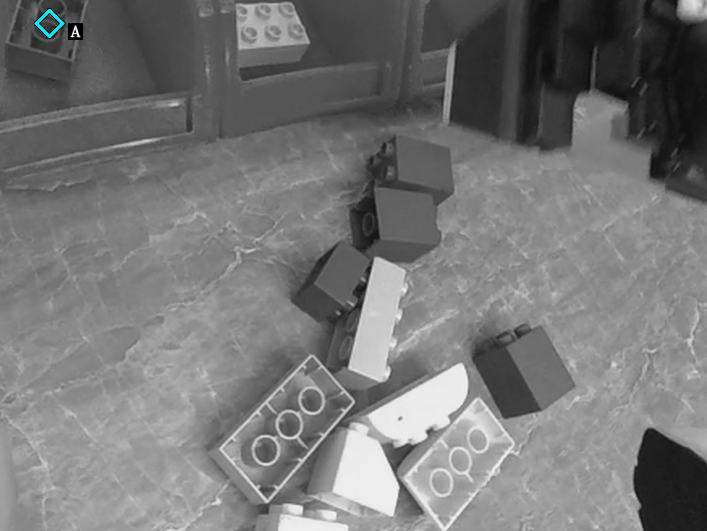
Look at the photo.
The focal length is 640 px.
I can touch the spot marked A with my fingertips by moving 140 millimeters to the left, 24 millimeters up and 264 millimeters forward.
